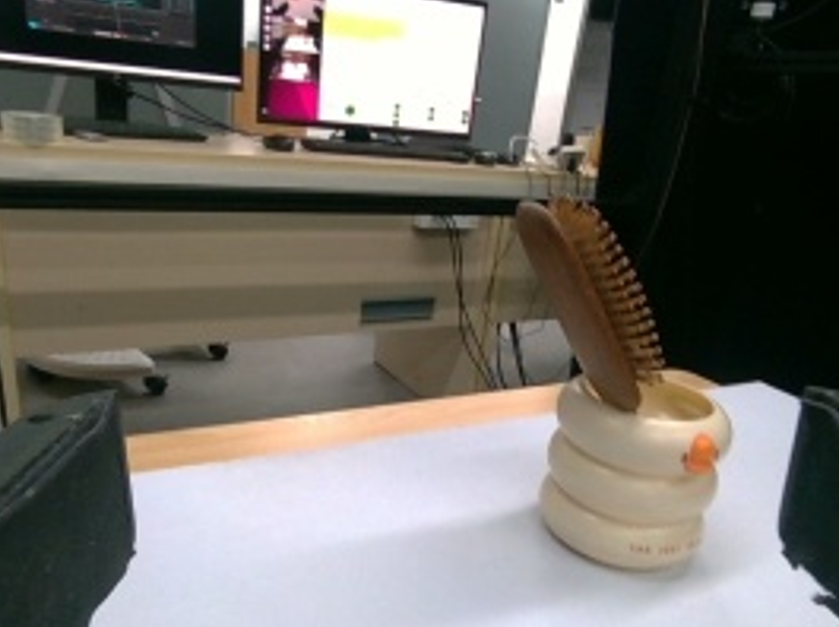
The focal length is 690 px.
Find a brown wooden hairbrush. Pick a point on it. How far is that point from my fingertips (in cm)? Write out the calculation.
Where the fingertips would meet: pixel (440, 419), depth ≈ 11.4 cm
Brown wooden hairbrush: pixel (577, 258), depth ≈ 35.1 cm
Ahead = object depth - fingertip depth = 35.1 - 11.4 = 23.7 cm
Right of the fingertips ≈ 9.0 cm
Down from the fingertips ≈ -6.7 cm
Distance = √(ahead² + right² + down²) = √(23.7² + 9.0² + (-6.7)²) = 26.2 cm
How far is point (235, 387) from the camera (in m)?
2.106
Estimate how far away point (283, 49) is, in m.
1.717
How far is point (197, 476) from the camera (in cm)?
47.0
